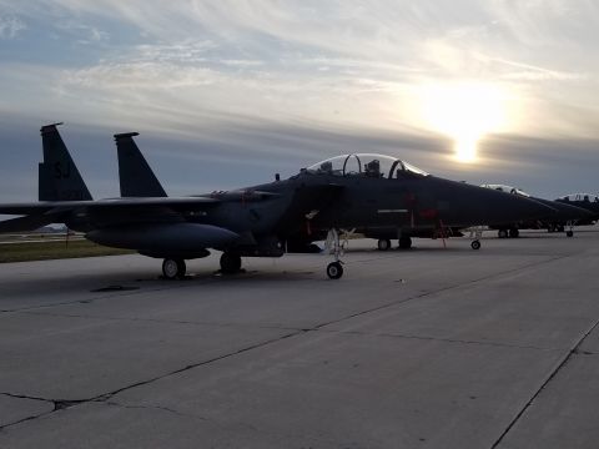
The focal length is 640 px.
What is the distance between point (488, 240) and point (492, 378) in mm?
27674

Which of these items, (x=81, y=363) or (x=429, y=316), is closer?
(x=81, y=363)

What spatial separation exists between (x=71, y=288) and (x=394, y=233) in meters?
12.6

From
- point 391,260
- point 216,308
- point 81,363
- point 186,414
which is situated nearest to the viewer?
point 186,414

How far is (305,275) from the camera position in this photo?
13753 mm

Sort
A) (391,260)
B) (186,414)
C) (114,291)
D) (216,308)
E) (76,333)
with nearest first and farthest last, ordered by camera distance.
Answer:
(186,414), (76,333), (216,308), (114,291), (391,260)

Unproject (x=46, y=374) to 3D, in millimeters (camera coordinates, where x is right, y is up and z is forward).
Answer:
(-2014, -1200, 5175)

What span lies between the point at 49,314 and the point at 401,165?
6.90m

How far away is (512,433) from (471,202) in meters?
8.44

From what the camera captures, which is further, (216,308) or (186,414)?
(216,308)

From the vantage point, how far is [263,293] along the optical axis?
1043cm

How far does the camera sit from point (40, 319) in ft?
26.7

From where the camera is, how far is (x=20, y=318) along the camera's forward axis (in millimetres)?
8311

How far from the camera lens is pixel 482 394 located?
14.2 feet

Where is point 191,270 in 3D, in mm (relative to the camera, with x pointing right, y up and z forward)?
(-2708, -1145, 16187)

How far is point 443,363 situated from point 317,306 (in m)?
3.60

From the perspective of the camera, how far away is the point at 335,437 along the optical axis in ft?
11.8

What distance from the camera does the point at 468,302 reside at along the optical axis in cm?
887

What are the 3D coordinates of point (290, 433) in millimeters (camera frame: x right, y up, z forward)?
(-53, -1196, 3667)

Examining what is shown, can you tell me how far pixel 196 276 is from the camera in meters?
14.3

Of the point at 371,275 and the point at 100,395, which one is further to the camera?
the point at 371,275

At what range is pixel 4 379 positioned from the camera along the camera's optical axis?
5035 mm

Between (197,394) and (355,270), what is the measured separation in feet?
34.1
